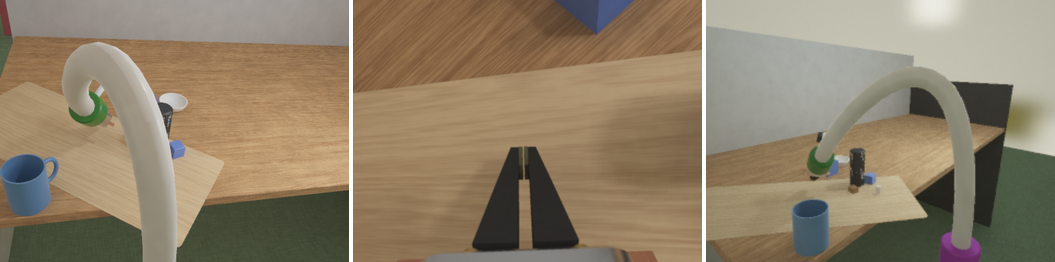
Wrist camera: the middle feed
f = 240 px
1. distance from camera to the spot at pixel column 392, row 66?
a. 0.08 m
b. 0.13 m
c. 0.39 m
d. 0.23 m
d
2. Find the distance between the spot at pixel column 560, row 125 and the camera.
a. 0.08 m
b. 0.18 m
b
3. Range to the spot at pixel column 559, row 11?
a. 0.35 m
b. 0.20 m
b
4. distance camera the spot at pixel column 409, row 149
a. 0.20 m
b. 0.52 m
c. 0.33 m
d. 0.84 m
a
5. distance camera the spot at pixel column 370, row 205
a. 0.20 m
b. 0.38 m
a
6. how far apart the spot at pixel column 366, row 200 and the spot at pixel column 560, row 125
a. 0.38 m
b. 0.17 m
b
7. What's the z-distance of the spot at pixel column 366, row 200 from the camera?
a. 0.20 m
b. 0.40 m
a
